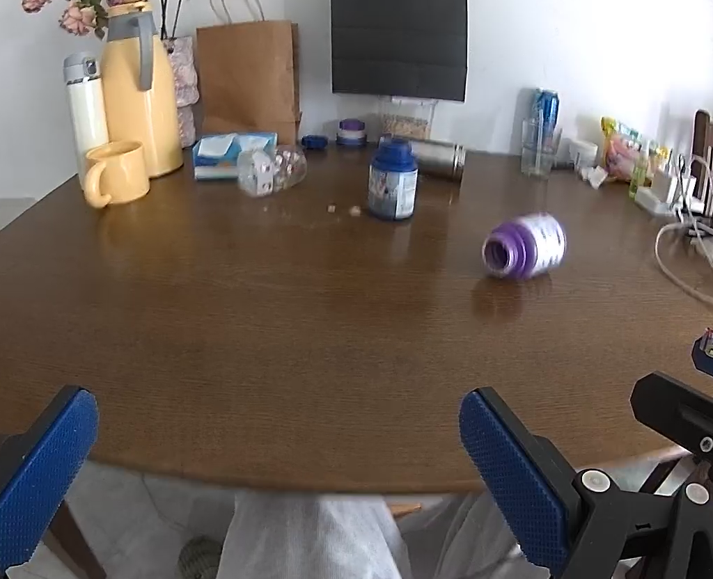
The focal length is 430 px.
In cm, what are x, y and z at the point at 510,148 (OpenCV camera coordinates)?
(36.7, -31.4, 90.9)

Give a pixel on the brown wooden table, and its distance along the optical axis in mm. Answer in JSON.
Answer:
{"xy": [211, 310], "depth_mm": 361}

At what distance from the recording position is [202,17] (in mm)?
722

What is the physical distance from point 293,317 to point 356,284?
80mm

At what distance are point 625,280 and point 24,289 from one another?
27.59 inches

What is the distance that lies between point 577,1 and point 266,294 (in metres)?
0.938

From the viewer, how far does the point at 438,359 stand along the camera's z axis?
33.5 cm

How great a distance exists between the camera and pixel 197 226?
0.494m

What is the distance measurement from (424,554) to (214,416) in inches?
13.92

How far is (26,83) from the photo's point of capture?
74.2 centimetres

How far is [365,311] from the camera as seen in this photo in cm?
38.2

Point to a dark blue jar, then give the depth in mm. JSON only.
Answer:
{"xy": [393, 179], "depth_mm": 523}

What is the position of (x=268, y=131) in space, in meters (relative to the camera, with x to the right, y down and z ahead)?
(-0.169, -0.317, 0.803)

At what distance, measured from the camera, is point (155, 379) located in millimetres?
284

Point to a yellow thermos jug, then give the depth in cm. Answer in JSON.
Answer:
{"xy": [139, 97], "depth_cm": 56.3}

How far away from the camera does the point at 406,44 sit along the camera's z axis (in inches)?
26.45

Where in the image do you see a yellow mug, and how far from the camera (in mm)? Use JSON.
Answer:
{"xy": [115, 174], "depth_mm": 521}

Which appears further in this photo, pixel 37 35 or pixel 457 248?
pixel 37 35

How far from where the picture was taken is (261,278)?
1.343 feet

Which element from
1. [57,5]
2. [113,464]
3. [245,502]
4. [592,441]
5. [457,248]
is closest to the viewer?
[113,464]

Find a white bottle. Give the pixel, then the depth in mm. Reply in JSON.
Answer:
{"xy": [85, 108], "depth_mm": 516}

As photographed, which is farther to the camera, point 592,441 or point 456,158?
point 456,158
